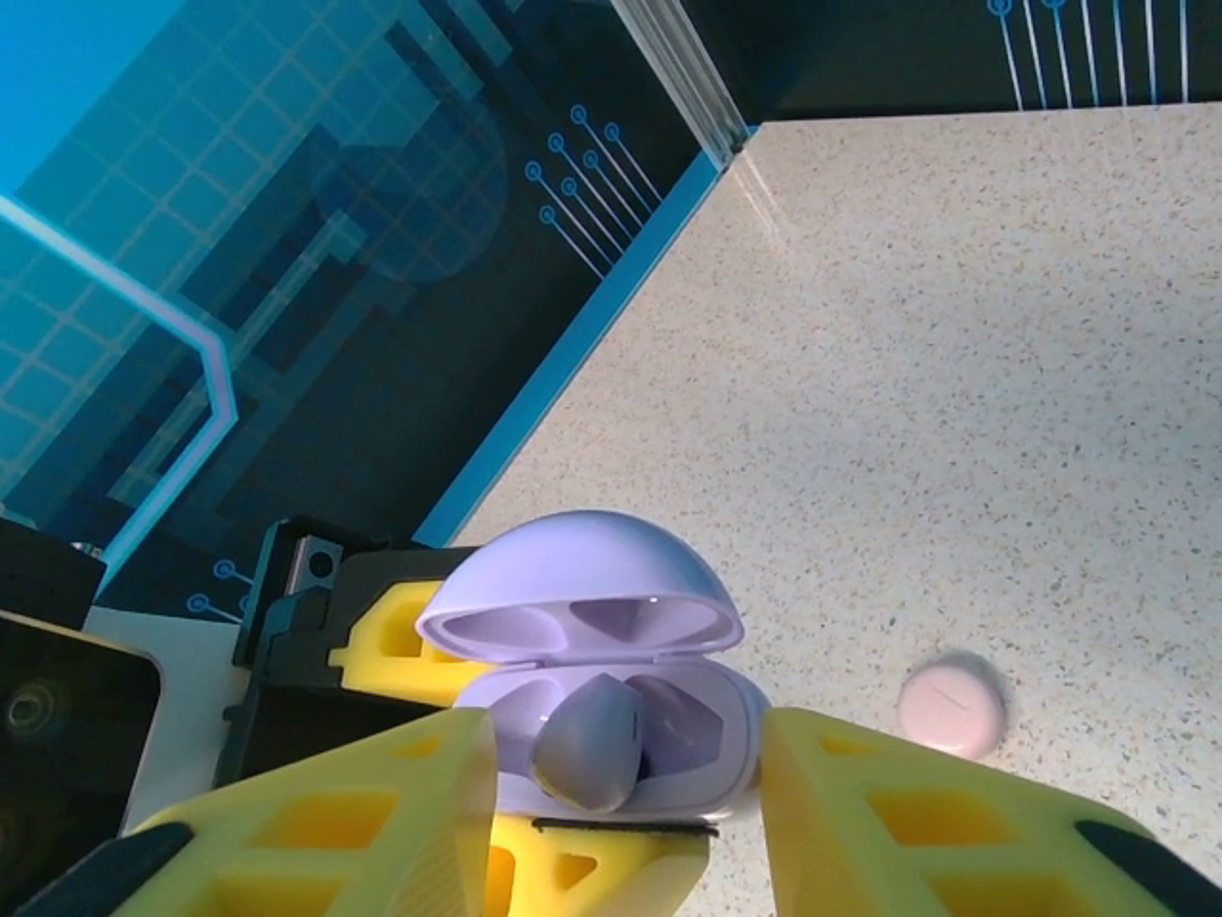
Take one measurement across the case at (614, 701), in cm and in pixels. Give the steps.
Actual size ≈ 4.4 cm
Edge pixels: (533, 522), (669, 821)
Size in pixels = √((669 - 533)² + (821 - 522)²) = 328 px
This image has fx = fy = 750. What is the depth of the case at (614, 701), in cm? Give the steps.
Depth = focal length × actual size / size in pixels = 750 × 4.4 / 328 = 10.1 cm
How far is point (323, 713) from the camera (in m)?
0.15
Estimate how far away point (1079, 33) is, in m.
0.51
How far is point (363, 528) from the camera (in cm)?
73.1
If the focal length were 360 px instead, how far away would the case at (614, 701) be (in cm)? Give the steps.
Depth = focal length × actual size / size in pixels = 360 × 4.4 / 328 = 4.8 cm
